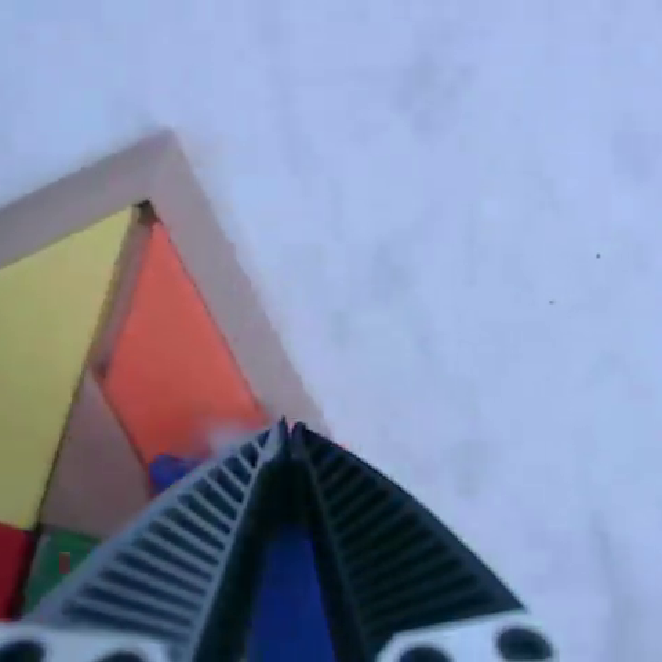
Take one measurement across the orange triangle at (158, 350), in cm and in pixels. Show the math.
True size ≈ 2.5 cm
Endpoints: (100, 382), (215, 320)
Apparent size = √((215 − 100)² + (382 − 320)²) = 131 px
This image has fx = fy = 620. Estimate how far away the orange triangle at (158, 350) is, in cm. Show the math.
Distance = focal length × true size ÷ apparent size = 620 × 2.5 ÷ 131 = 11.8 cm
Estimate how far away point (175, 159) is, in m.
0.117
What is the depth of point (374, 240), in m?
0.130
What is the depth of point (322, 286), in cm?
13.1
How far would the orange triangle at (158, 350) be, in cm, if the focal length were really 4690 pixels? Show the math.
Distance = focal length × true size ÷ apparent size = 4690 × 2.5 ÷ 131 = 89.5 cm
